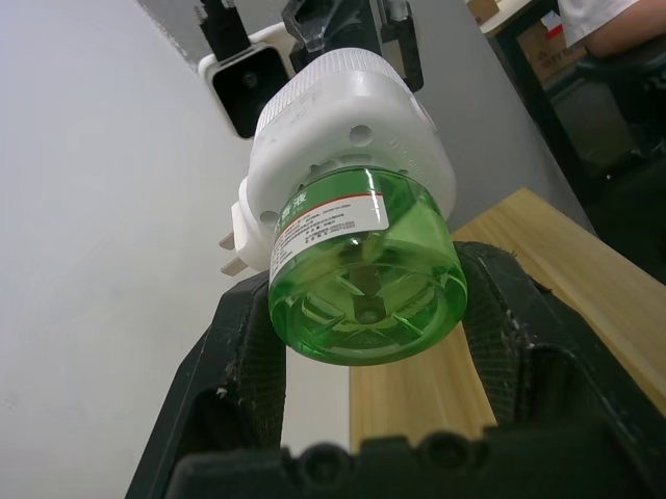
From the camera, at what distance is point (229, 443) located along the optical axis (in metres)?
0.07

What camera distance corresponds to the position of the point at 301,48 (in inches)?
7.08

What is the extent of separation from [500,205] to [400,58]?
1.550 feet

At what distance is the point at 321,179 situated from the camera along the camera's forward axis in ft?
0.31

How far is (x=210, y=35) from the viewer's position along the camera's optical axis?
171mm

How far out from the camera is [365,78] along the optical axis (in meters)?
0.10

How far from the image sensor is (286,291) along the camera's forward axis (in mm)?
80

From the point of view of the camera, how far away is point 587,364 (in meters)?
0.06

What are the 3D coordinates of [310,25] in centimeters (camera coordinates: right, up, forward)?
(-1.0, 9.6, 17.5)

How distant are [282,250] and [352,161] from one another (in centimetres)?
3.1

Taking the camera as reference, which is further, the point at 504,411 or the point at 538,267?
the point at 538,267

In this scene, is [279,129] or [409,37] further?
[409,37]

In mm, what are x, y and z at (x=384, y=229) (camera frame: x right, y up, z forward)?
(10, 4, 77)

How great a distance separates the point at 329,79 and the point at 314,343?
0.07 metres

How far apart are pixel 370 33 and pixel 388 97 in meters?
0.10

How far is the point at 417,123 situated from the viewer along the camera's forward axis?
0.10 metres

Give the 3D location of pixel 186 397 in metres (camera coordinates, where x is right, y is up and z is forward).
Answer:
(-0.023, -0.023, 0.063)

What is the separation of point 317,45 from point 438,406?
0.33m

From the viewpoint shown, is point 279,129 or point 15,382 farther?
point 15,382

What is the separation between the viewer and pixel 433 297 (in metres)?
0.08

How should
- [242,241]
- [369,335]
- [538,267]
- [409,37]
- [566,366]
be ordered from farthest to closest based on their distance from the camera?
[538,267], [409,37], [242,241], [369,335], [566,366]

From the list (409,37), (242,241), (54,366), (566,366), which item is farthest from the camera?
(54,366)

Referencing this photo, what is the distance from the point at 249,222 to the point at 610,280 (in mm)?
367
